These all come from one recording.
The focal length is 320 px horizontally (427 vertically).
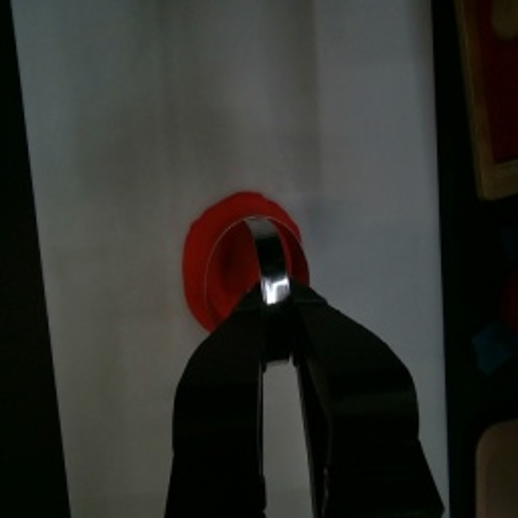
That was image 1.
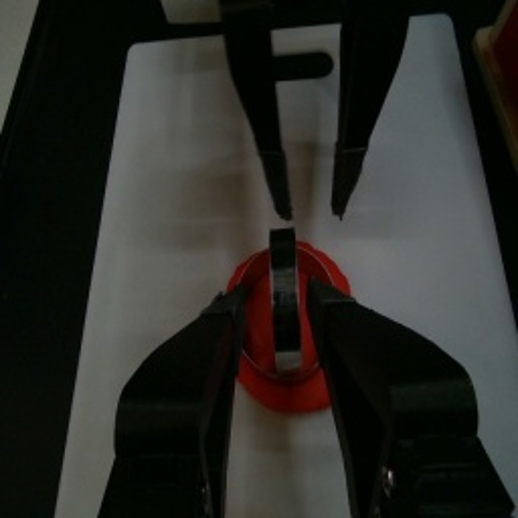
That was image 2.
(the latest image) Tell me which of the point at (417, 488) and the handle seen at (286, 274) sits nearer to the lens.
The point at (417, 488).
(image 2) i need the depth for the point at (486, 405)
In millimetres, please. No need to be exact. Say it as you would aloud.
One hundred eighty-two millimetres.
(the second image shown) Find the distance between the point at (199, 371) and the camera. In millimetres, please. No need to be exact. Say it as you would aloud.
Eighty millimetres.
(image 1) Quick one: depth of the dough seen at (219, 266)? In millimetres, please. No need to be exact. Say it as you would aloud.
Two hundred twenty-two millimetres.
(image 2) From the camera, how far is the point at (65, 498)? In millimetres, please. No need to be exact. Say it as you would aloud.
One hundred eighty-nine millimetres.
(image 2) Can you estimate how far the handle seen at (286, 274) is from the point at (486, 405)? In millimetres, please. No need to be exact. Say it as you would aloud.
One hundred forty-nine millimetres.
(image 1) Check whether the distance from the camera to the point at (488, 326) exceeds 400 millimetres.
No.
